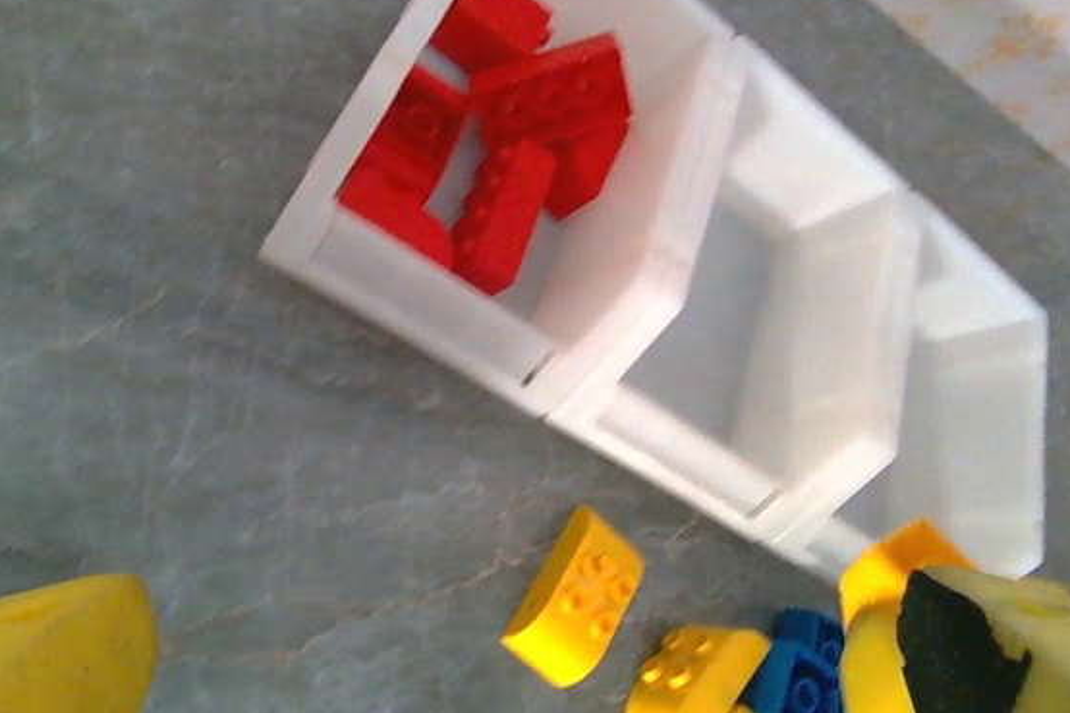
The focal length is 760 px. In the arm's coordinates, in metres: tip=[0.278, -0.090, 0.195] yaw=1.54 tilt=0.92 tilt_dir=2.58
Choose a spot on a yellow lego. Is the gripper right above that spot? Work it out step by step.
Yellow lego: pixel (563, 630)
Spot straight below the gripper: (214, 585)
Error right in the image: about 0.122 m
Error up in the image: about -0.017 m
Image right, in the arm's axes = (cos(yaw), sin(yaw)) = (cos(1.54), sin(1.54)) = (0.031, 1.000)
Image up, in the arm's axes = (-sin(yaw), cos(yaw)) = (-1.000, 0.031)
Move = error right * image right + error up * image up = 0.122 * (0.031, 1.000) + (-0.017) * (-1.000, 0.031) = (0.021, 0.121) m
Goal = tip + move = (0.278, -0.090) + (0.021, 0.121) = (0.299, 0.031) m
Distance to move = sqrt(0.021^2 + 0.121^2) = 0.123 m
Lined up (within 0.02 m)? 0.123 >= 0.02, so no
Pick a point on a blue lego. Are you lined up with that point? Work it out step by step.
Blue lego: pixel (794, 698)
Spot straight below the gripper: (214, 585)
Error right in the image: about 0.218 m
Error up in the image: about -0.046 m
Image right, in the arm's axes = (cos(yaw), sin(yaw)) = (cos(1.54), sin(1.54)) = (0.031, 1.000)
Image up, in the arm's axes = (-sin(yaw), cos(yaw)) = (-1.000, 0.031)
Move = error right * image right + error up * image up = 0.218 * (0.031, 1.000) + (-0.046) * (-1.000, 0.031) = (0.053, 0.217) m
Goal = tip + move = (0.278, -0.090) + (0.053, 0.217) = (0.331, 0.127) m
Distance to move = sqrt(0.053^2 + 0.217^2) = 0.223 m
Lined up (within 0.02 m)? 0.223 >= 0.02, so no
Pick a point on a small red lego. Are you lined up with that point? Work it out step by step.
Small red lego: pixel (493, 26)
Spot straight below the gripper: (214, 585)
Error right in the image: about 0.081 m
Error up in the image: about 0.223 m
Image right, in the arm's axes = (cos(yaw), sin(yaw)) = (cos(1.54), sin(1.54)) = (0.031, 1.000)
Image up, in the arm's axes = (-sin(yaw), cos(yaw)) = (-1.000, 0.031)
Move = error right * image right + error up * image up = 0.081 * (0.031, 1.000) + 0.223 * (-1.000, 0.031) = (-0.220, 0.088) m
Goal = tip + move = (0.278, -0.090) + (-0.220, 0.088) = (0.058, -0.002) m
Distance to move = sqrt((-0.220)^2 + 0.088^2) = 0.237 m
Lined up (within 0.02 m)? 0.237 >= 0.02, so no
